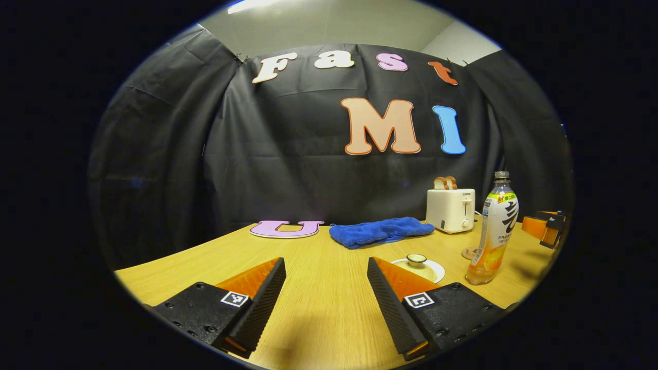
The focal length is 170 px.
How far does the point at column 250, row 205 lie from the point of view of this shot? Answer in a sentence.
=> The point at column 250, row 205 sits about 74.2 cm away.
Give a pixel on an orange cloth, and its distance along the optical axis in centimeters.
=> There isn't an orange cloth in this view.
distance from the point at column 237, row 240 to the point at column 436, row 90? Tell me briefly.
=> Around 129.2 cm, point to point.
